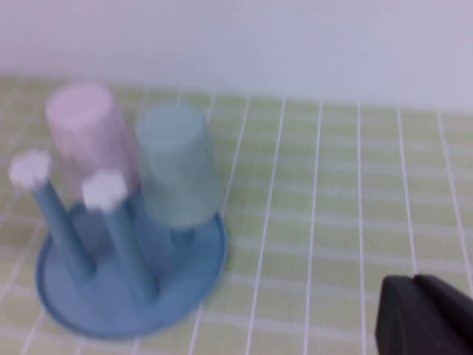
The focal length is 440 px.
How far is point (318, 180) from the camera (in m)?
0.519
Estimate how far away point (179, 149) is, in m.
0.349
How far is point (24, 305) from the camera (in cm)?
42.9
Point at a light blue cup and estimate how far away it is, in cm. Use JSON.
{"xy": [181, 185], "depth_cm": 37.1}
